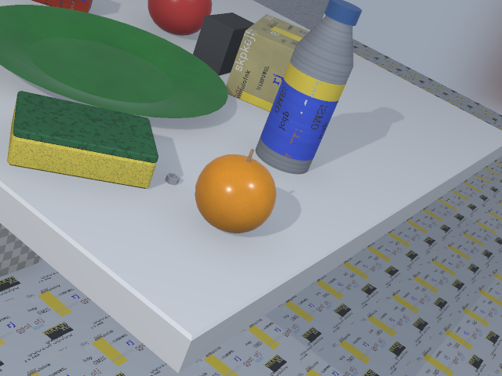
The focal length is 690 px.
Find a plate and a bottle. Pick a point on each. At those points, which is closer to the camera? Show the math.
Plate: pixel (107, 63), depth ≈ 71.0 cm
Bottle: pixel (310, 91), depth ≈ 60.1 cm
Comparison: 60.1 < 71.0
Closer to the camera: bottle
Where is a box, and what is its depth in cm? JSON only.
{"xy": [263, 61], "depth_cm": 74.0}
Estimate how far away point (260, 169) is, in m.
0.49
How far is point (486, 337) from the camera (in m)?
2.18
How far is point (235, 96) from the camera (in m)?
0.76
